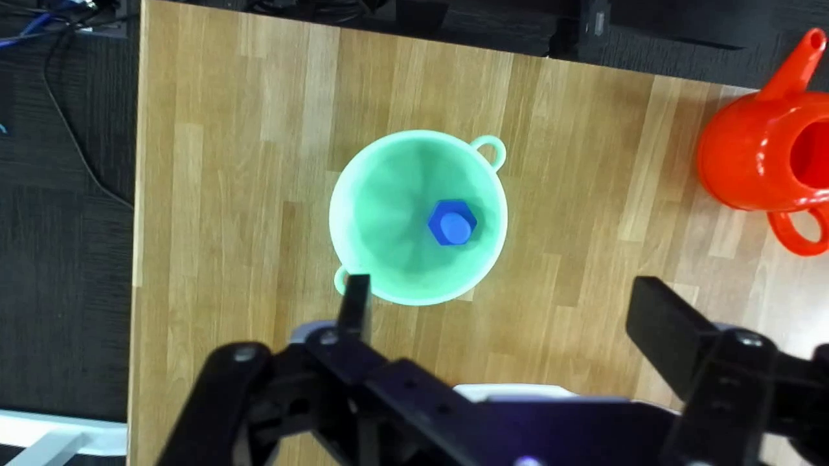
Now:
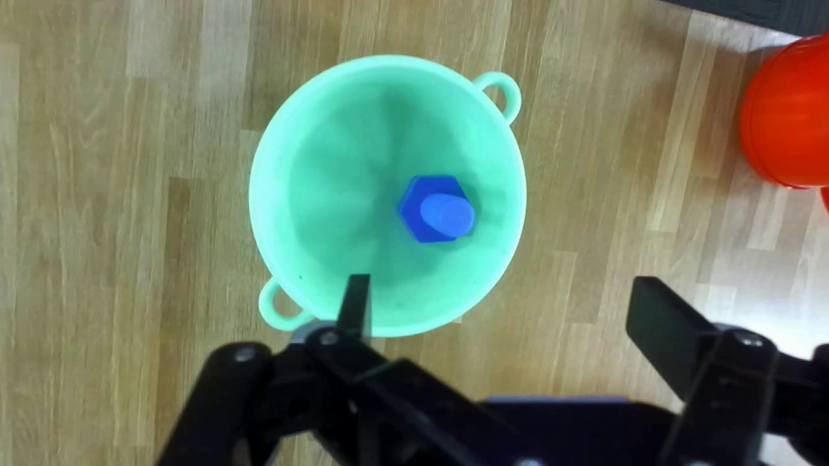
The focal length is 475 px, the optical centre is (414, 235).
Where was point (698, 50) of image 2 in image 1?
[661, 103]
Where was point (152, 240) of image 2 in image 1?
[273, 239]
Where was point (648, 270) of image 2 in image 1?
[620, 270]
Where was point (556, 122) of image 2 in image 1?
[543, 161]
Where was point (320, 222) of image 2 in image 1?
[376, 229]
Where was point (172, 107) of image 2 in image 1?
[286, 157]
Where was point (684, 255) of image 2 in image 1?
[651, 260]
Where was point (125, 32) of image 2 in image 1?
[260, 113]
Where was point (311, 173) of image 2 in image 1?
[370, 198]
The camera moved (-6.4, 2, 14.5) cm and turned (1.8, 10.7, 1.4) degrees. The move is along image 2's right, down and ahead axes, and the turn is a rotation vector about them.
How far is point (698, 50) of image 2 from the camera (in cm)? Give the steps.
Same point in image 1: (661, 103)
Lens distortion: small
Corrected for the turn = (661, 103) rotated by (-1.8, -10.7, -1.4) degrees = (553, 123)
Parallax in x = 553 - 698 = -145 px
Pixels from centre = 553 - 414 = 139 px
Depth = (focal length · move right - pixels from centre · move ahead) / parallax = (475 · (-6.4) - 139 · 14.5) / (-145) = (-3040 - 2015.5) / (-145) = -5055.5 / (-145) = 34.9 cm
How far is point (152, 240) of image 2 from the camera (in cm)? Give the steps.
Same point in image 1: (273, 239)
Lens distortion: small
Corrected for the turn = (273, 239) rotated by (-1.8, -10.7, -1.4) degrees = (170, 260)
Parallax in y = 260 - 240 = 20 px
Pixels from centre = 260 - 235 = 25 px
Depth = (focal length · move down - pixels from centre · move ahead) / parallax = (475 · 2 - 25 · 14.5) / 20 = (950 - 362.5) / 20 = 587.5 / 20 = 29.4 cm
